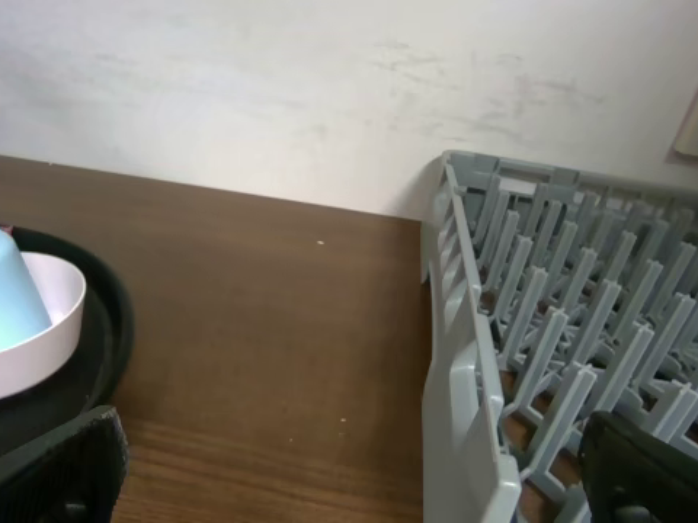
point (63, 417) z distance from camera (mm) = 287
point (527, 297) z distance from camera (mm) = 344
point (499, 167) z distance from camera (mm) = 556
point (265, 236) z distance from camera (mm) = 532
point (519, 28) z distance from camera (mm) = 505
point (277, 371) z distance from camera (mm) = 350
